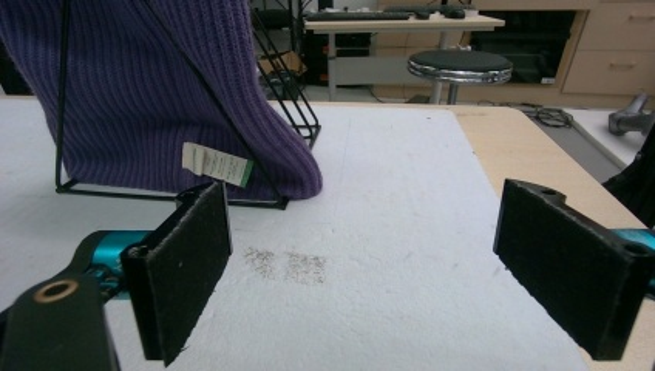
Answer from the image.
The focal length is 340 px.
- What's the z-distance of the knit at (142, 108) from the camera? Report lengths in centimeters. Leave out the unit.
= 24.4
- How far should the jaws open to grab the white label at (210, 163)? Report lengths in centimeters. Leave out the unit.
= 1.8
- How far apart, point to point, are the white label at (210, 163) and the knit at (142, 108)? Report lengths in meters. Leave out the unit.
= 0.062
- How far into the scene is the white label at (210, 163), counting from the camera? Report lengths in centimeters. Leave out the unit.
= 25.2
